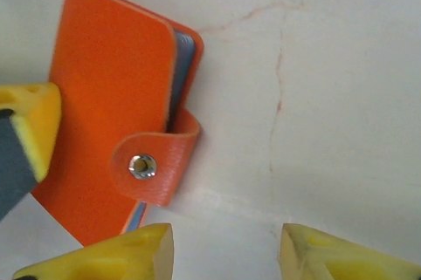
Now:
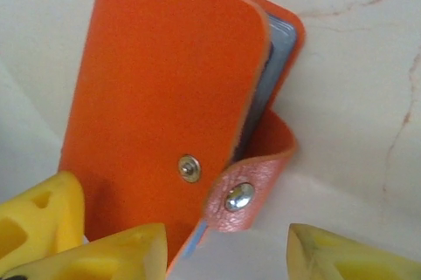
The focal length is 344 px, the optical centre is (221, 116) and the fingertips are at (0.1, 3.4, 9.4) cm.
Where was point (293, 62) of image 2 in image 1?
[196, 67]
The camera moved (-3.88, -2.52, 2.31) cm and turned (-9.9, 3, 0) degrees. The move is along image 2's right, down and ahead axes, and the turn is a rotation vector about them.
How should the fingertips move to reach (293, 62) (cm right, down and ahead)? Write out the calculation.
In image 1: (196, 67)
Lens distortion: small
Without the rotation = (196, 67) rotated by (9.9, -3, 0) degrees = (176, 4)
Disparity in x = 176 - 293 = -117 px
Pixels from centre = 176 - 221 = -45 px
Depth = (focal length * move right - pixels from centre * move ahead) / disparity = (344 * (-3.88) - (-45) * 2.31) / (-117) = (-1334.72 - (-103.95)) / (-117) = -1230.77 / (-117) = 10.5 cm
Right of the camera = (x - centre x) * depth / focal length = (293 - 221) * 10.5 / 344 = 2.2 cm
Down from the camera = (y - centre y) * depth / focal length = (62 - 116) * 10.5 / 344 = -1.6 cm
Offset = (right, down, depth) - fingertips = (2.2, -1.6, 10.5) - (0.1, 3.4, 9.4) = (2.1, -5.0, 1.1) cm
Between the fingers? no
